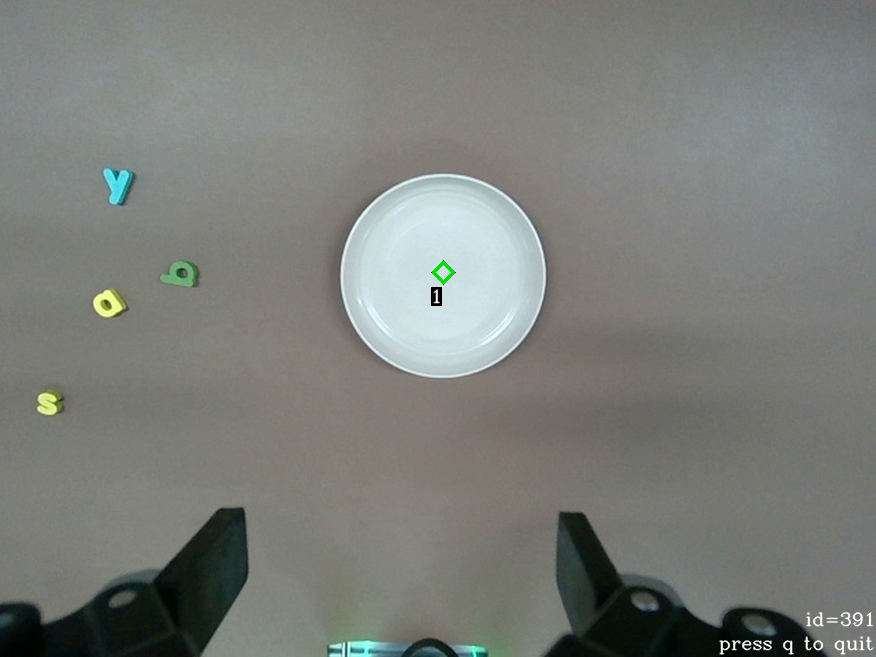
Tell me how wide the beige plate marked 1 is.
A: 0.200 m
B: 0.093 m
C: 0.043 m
A
